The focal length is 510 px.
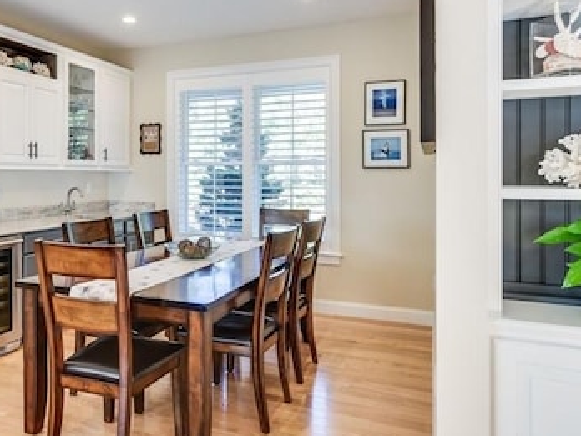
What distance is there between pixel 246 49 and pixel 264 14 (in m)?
0.65

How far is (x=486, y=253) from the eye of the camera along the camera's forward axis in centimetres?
159

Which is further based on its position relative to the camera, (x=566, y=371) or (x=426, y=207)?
(x=426, y=207)

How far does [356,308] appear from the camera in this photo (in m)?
4.72

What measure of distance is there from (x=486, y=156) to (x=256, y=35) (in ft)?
12.1

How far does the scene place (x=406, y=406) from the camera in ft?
9.75

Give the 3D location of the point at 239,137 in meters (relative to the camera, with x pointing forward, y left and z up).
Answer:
(4.92, 0.51, 0.78)

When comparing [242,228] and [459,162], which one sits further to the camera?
[242,228]

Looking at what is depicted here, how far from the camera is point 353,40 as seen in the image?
4.55 metres

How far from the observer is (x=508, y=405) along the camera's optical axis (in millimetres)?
1592

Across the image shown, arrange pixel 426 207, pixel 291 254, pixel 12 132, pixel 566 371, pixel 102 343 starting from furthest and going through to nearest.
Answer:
1. pixel 426 207
2. pixel 12 132
3. pixel 291 254
4. pixel 102 343
5. pixel 566 371

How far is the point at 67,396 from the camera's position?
9.52ft

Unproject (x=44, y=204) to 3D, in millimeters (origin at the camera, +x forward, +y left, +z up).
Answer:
(4574, 2325, 126)

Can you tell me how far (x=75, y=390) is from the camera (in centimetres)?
208

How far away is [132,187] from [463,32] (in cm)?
435

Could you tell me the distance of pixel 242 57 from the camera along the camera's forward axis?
483cm

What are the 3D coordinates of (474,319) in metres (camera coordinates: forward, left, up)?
(1.62, -0.53, -0.29)

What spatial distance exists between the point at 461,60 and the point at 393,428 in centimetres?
190

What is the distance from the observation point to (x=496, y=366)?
63.1 inches

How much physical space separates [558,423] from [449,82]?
1.00 m

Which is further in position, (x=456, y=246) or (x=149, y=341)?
(x=149, y=341)

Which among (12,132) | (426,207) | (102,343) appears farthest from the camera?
(426,207)

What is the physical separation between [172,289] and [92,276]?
448 mm
